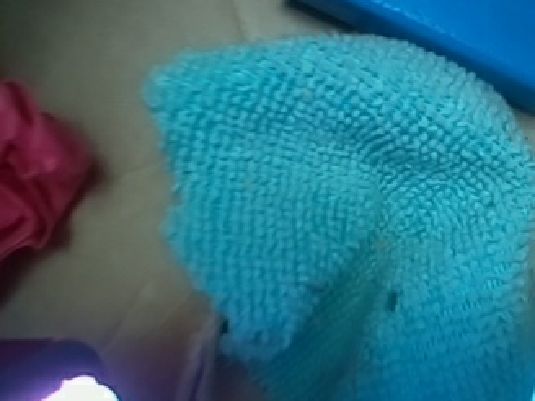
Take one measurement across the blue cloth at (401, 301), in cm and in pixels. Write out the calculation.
True size ≈ 5.3 cm
Opposite edges: (216, 309), (529, 297)
Size in the image = √((529 - 216)² + (309 - 297)²) = 313 px
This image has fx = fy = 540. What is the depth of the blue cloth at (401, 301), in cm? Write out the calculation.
Depth = focal length · true size / size in the image = 540 · 5.3 / 313 = 9.1 cm
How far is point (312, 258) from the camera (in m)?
0.09
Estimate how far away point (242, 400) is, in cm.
11.7
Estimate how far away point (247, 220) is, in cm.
8.9
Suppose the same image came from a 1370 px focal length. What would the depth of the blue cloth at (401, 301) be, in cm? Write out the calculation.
Depth = focal length · true size / size in the image = 1370 · 5.3 / 313 = 23.2 cm
